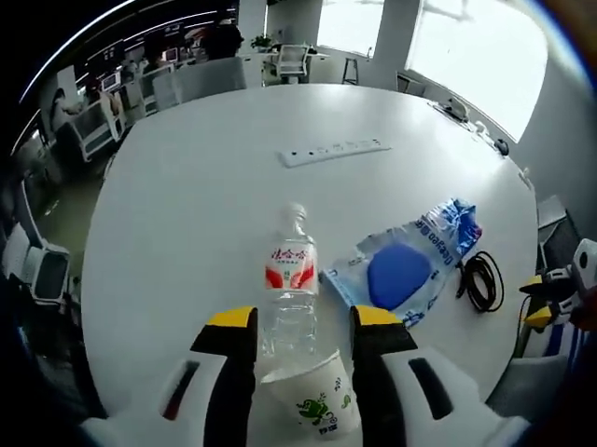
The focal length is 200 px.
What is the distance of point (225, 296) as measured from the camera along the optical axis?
201 millimetres

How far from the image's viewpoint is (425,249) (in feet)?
0.84

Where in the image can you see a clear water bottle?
(291, 279)

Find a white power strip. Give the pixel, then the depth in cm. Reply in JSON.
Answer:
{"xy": [333, 151], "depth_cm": 39.6}

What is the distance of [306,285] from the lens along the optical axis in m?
0.17

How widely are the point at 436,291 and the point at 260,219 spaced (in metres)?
0.27

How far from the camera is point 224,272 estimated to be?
0.22m

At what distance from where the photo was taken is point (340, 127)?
0.48 metres

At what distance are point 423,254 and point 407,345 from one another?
0.23 metres

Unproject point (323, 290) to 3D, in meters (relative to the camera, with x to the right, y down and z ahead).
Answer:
(0.022, 0.079, 0.218)

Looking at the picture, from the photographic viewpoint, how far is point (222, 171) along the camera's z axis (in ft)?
1.07

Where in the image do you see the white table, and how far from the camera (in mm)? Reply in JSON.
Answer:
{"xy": [196, 214], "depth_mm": 266}

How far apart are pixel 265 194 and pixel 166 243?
0.17 metres

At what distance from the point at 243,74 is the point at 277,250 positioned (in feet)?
2.96

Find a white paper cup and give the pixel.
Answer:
(315,399)

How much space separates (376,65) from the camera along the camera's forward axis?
3.420ft

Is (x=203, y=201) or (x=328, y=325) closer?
(x=328, y=325)

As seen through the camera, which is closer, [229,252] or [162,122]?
[229,252]

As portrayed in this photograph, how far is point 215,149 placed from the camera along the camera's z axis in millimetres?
371

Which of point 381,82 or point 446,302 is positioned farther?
point 381,82

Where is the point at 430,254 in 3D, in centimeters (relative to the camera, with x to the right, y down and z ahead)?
(18.9, 4.9, 25.0)

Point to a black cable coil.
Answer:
[482, 279]
